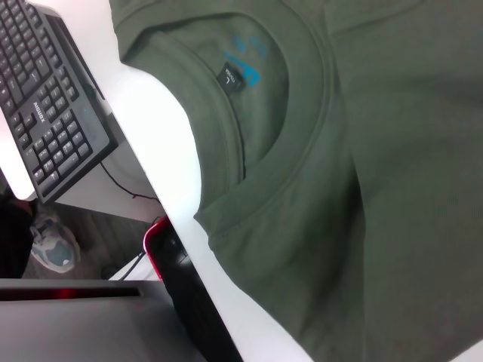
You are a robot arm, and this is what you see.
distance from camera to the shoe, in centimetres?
about 111.2cm
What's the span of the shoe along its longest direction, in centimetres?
about 14.3cm
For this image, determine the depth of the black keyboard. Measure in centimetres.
about 59.1cm
